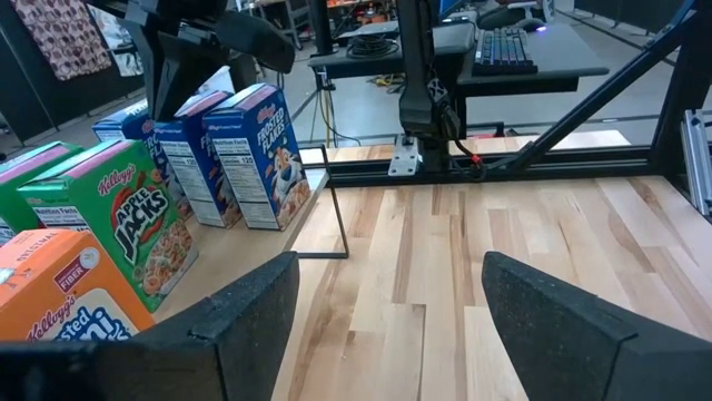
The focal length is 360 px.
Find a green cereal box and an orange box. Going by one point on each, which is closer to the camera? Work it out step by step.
Green cereal box: pixel (100, 194), depth ≈ 24.7 cm
Orange box: pixel (70, 300), depth ≈ 15.5 cm
Depths: 15.5 < 24.7
Closer: orange box
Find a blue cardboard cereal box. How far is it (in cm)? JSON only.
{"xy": [127, 124], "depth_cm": 33.4}
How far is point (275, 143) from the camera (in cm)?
33.6
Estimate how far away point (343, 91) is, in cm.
404.5
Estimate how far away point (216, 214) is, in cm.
36.6
